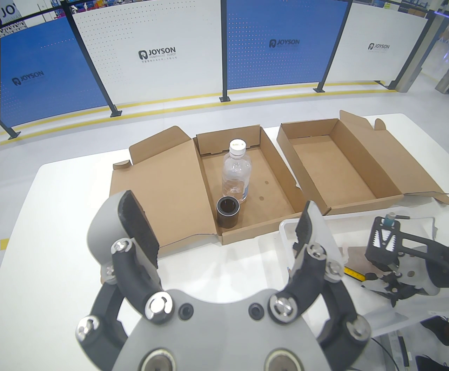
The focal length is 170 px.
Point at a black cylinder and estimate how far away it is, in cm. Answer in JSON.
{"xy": [228, 206], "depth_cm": 38.3}
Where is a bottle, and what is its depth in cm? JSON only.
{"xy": [237, 165], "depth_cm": 33.2}
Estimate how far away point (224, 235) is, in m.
0.339
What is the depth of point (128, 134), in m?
1.967
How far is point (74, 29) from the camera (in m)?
1.456
